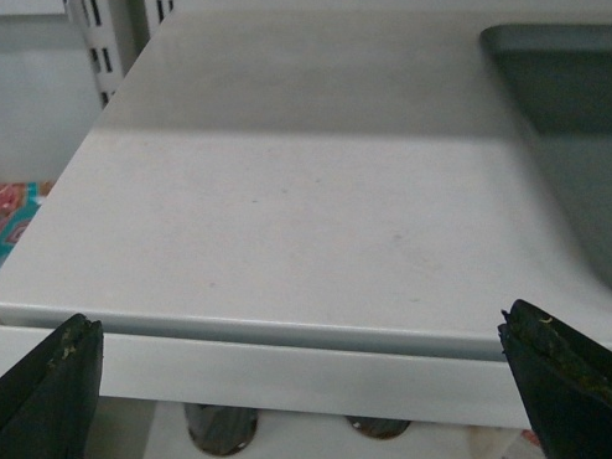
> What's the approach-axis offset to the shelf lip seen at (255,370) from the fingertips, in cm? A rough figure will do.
Roughly 6 centimeters
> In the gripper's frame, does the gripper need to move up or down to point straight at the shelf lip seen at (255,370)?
Down
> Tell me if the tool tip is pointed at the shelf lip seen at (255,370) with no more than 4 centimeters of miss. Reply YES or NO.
NO
